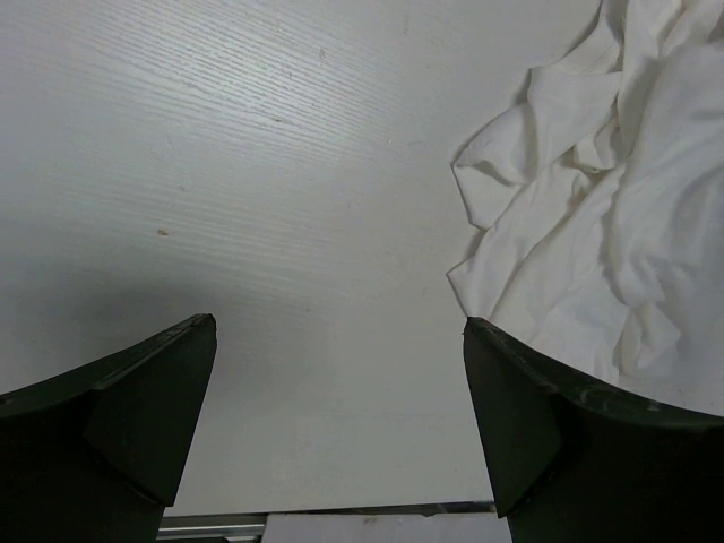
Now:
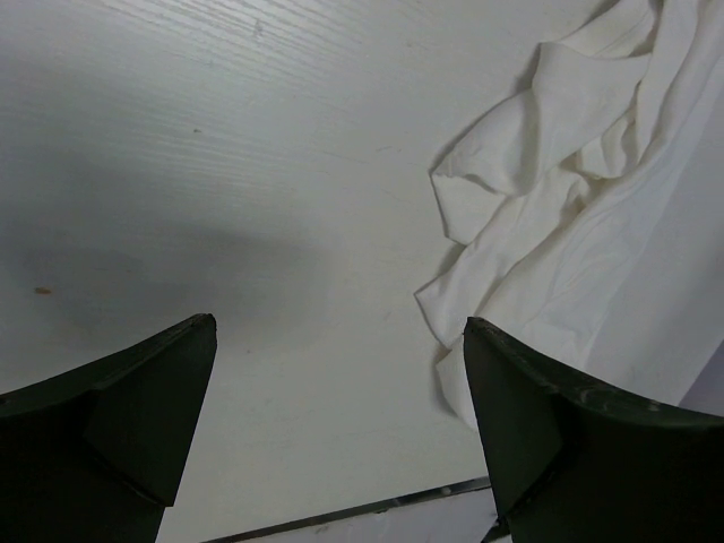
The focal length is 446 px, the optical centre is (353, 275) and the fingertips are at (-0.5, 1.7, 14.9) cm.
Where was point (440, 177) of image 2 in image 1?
[460, 169]
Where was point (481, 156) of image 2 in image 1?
[491, 147]
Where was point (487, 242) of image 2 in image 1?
[504, 227]
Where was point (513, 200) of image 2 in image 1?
[524, 191]
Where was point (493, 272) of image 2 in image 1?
[514, 254]
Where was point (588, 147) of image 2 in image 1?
[582, 144]
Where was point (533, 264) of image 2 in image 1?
[548, 246]
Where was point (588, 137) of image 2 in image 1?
[580, 135]
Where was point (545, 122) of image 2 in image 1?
[541, 124]
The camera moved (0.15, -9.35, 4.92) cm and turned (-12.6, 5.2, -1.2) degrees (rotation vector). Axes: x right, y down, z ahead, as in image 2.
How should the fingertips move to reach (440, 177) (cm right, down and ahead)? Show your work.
In image 1: (460, 169)
Lens distortion: small
With the camera's turn undone = (460, 169) rotated by (12.6, -5.2, 1.2) degrees = (428, 63)
Parallax in y = 63 − 177 = -114 px
Pixels from centre = 63 − 275 = -212 px
Depth = (focal length × move down − pixels from centre × move ahead) / parallax = (446 × (-9.35) − (-212) × 4.92) / (-114) = (-4170.1 − (-1043.04)) / (-114) = -3127.06 / (-114) = 27.4 cm
Right of the camera = (x − centre x) × depth / focal length = (440 − 353) × 27.4 / 446 = 5.3 cm
Down from the camera = (y − centre y) × depth / focal length = (177 − 275) × 27.4 / 446 = -6.0 cm
From the fingertips = (right, down, depth) − fingertips = (5.3, -6.0, 27.4) − (-0.5, 1.7, 14.9) = (5.8, -7.7, 12.5) cm
Between the fingers? no
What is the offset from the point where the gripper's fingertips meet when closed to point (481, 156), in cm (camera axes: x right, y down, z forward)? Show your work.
In image 1: (491, 147)
Lens distortion: small
With the camera's turn undone = (491, 147) rotated by (12.6, -5.2, 1.2) degrees = (462, 39)
Parallax in y = 39 − 156 = -117 px
Pixels from centre = 39 − 275 = -236 px
Depth = (focal length × move down − pixels from centre × move ahead) / parallax = (446 × (-9.35) − (-236) × 4.92) / (-117) = (-4170.1 − (-1161.12)) / (-117) = -3008.98 / (-117) = 25.7 cm
Right of the camera = (x − centre x) × depth / focal length = (481 − 353) × 25.7 / 446 = 7.4 cm
Down from the camera = (y − centre y) × depth / focal length = (156 − 275) × 25.7 / 446 = -6.9 cm
From the fingertips = (right, down, depth) − fingertips = (7.4, -6.9, 25.7) − (-0.5, 1.7, 14.9) = (7.9, -8.6, 10.8) cm
Between the fingers? no
